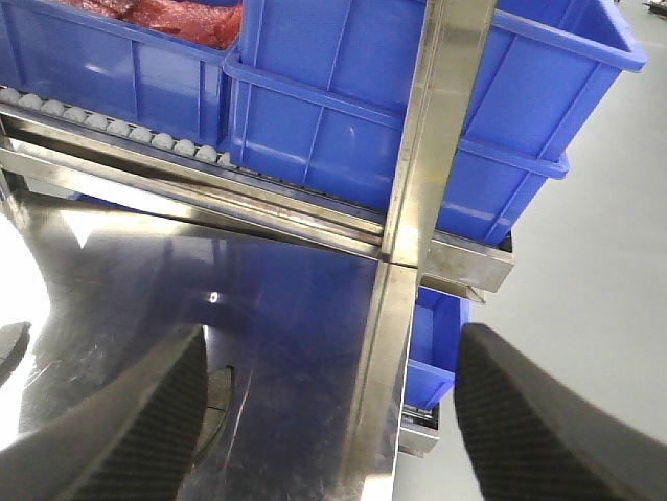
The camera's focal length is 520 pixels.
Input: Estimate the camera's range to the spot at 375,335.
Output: 0.636 metres.
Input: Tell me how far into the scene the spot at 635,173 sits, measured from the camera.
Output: 2.224 metres.
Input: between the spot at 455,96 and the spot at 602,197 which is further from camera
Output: The spot at 602,197.
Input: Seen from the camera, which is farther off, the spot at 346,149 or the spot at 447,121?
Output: The spot at 346,149.
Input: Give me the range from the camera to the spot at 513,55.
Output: 0.607 metres.
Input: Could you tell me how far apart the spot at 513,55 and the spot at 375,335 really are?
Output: 0.372 metres.
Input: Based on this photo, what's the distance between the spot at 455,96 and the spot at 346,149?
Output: 0.216 metres.
